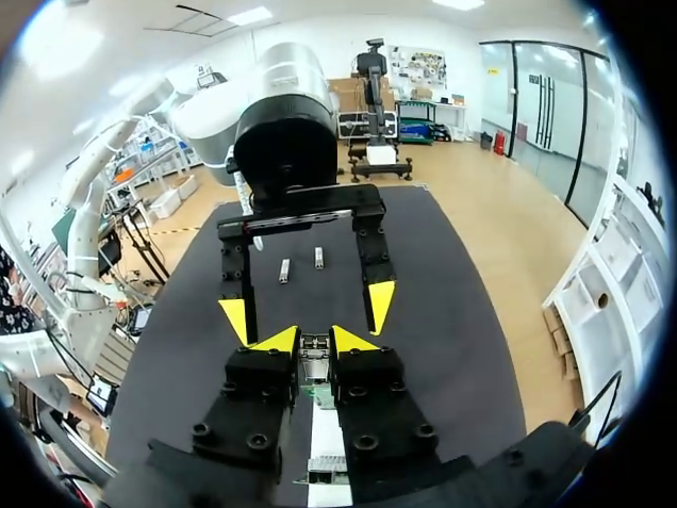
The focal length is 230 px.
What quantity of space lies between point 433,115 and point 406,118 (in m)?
0.59

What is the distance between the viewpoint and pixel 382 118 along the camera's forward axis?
1.82 meters

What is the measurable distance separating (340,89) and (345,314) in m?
3.18

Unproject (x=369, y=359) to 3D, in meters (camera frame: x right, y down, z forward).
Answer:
(0.013, 0.041, 0.080)

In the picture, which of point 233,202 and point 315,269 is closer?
point 315,269

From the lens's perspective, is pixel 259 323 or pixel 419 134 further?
pixel 419 134

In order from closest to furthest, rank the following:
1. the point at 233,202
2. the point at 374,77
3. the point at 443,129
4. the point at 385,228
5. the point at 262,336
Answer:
the point at 262,336
the point at 385,228
the point at 233,202
the point at 374,77
the point at 443,129

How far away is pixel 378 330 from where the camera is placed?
0.476ft

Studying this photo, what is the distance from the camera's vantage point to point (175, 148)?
267.6 centimetres

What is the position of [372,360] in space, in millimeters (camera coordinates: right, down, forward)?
(13, 41, 80)

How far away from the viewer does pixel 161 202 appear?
7.307ft

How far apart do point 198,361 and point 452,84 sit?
4751 millimetres

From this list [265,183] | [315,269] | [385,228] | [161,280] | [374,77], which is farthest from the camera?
[374,77]

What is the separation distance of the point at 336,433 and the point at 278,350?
0.727ft

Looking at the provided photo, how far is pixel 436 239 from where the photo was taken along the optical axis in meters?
0.46

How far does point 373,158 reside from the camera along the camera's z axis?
2.12 m

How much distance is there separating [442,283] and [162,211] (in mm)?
3155

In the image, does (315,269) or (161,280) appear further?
(161,280)

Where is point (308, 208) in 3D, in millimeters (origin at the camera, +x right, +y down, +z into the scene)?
(-23, -34, 165)

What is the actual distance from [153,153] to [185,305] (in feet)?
10.93

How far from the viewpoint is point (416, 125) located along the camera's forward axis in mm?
2975

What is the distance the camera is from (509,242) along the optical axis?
4.743ft

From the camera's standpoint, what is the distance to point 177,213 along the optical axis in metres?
2.31
